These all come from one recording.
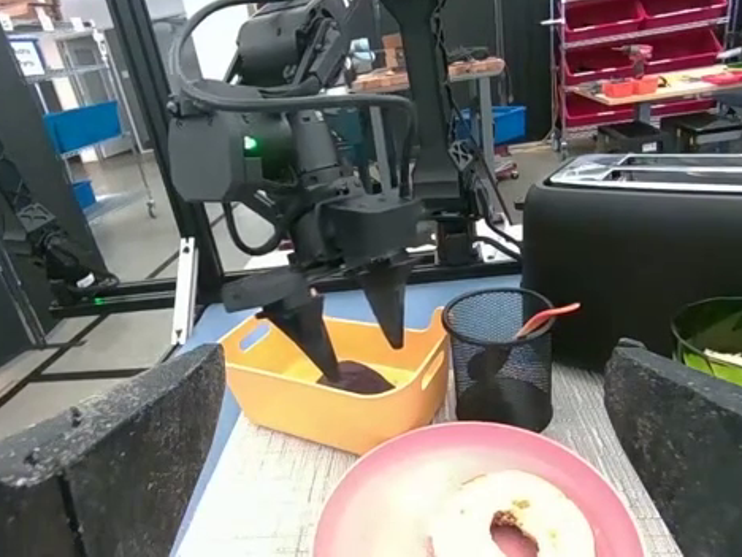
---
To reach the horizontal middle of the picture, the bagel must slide left.
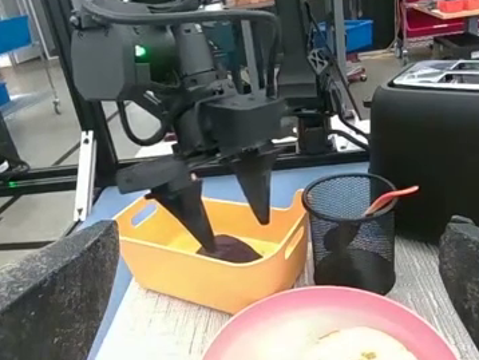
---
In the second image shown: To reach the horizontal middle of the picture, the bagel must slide left.
